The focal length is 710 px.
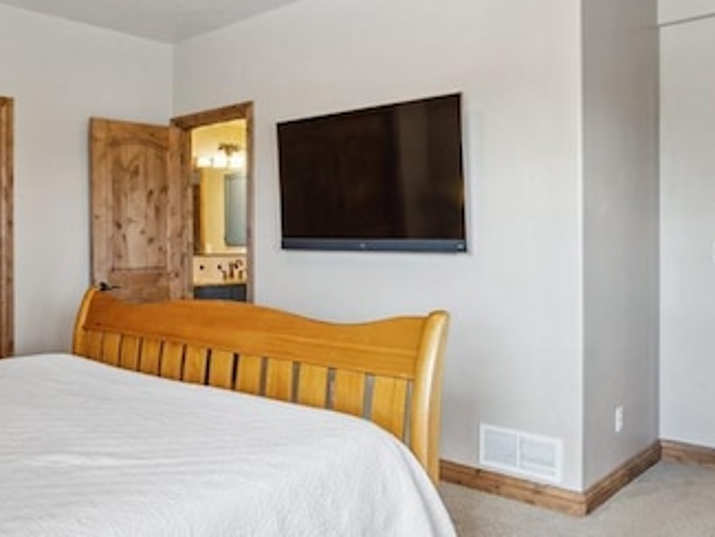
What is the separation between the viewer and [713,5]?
384 centimetres

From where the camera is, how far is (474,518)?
310 cm

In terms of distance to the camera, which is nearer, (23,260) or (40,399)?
(40,399)

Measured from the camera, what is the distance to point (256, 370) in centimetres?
233

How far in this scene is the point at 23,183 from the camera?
4.01 m

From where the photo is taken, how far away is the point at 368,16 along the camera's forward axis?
3846mm

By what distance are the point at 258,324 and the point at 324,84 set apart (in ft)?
6.89

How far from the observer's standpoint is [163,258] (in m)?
4.76

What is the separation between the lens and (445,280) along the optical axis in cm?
360

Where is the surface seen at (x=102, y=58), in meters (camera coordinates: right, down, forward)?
(-1.66, -1.36, 4.43)

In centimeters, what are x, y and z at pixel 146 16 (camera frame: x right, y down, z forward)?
(-130, -154, 422)

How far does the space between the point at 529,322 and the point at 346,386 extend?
149 cm

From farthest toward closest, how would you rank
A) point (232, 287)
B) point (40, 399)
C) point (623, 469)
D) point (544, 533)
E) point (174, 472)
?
point (232, 287)
point (623, 469)
point (544, 533)
point (40, 399)
point (174, 472)

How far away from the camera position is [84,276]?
434 cm

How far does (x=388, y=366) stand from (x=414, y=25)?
7.45ft

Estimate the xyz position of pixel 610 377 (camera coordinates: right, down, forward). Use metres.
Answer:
(1.16, 0.51, 3.48)

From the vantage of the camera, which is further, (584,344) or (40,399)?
(584,344)

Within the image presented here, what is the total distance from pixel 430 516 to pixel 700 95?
3002 mm

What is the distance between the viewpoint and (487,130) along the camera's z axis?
346 cm

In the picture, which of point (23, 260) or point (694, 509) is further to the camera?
point (23, 260)

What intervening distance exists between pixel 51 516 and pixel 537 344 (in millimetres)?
2502

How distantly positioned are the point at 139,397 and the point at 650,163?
2958 millimetres

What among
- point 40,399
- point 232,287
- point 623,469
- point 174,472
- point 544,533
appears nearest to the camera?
point 174,472
